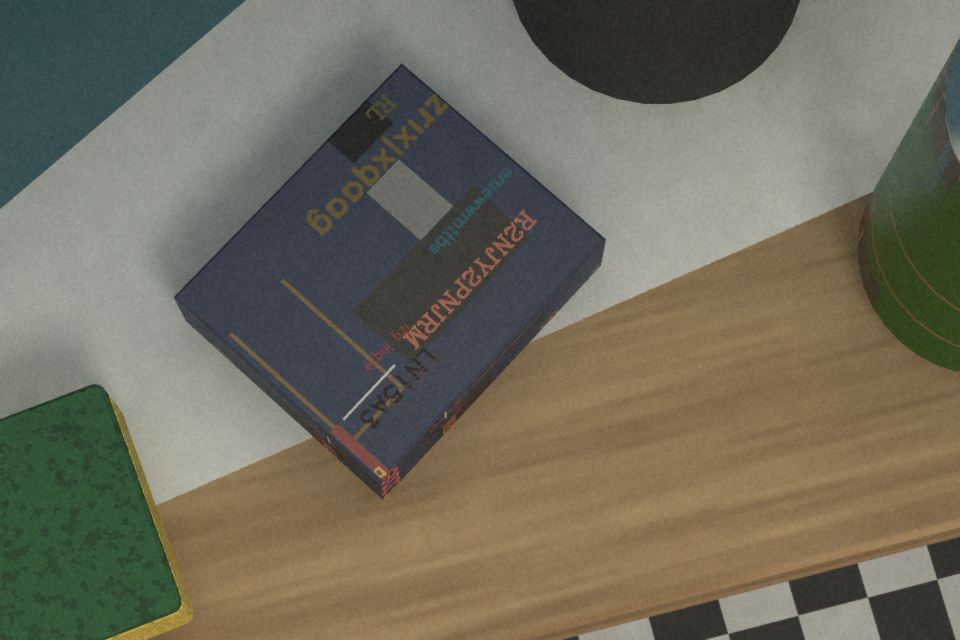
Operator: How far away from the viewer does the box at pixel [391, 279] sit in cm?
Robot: 55.7 cm
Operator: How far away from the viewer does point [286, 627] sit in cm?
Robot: 56.2 cm
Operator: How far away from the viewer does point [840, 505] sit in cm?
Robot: 57.0 cm
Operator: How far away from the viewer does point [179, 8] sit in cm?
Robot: 57.5 cm
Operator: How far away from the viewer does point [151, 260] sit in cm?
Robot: 58.5 cm
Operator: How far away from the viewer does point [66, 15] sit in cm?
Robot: 52.9 cm
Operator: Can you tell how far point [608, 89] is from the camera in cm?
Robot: 59.2 cm
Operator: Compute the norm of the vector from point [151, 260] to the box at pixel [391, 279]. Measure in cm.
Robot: 7.1 cm
